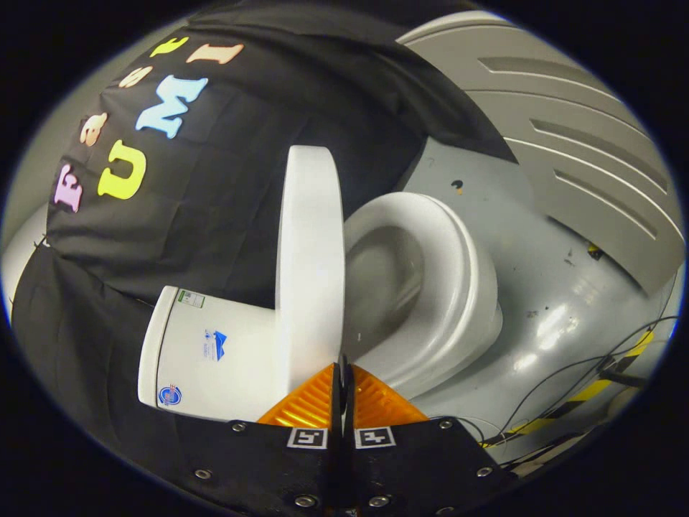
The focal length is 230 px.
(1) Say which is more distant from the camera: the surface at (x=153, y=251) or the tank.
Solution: the surface at (x=153, y=251)
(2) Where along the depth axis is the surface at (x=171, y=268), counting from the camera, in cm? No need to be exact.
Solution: 92 cm
